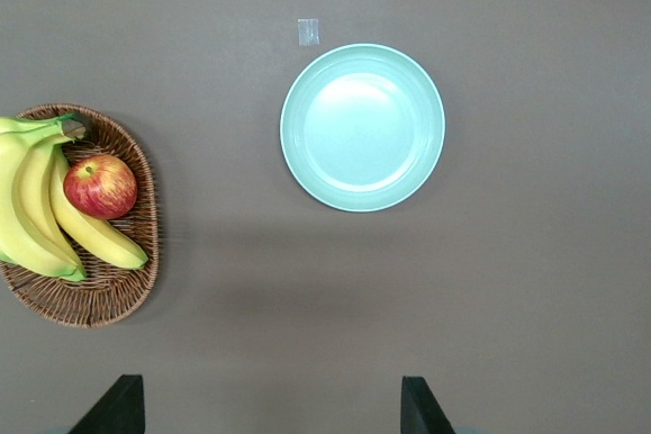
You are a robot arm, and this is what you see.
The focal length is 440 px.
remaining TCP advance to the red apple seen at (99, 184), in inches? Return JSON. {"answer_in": 13.0}
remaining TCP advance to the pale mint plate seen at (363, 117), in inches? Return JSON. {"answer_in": 15.2}
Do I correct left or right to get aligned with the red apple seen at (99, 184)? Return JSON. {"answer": "left"}
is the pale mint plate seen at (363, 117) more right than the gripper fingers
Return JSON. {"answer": true}
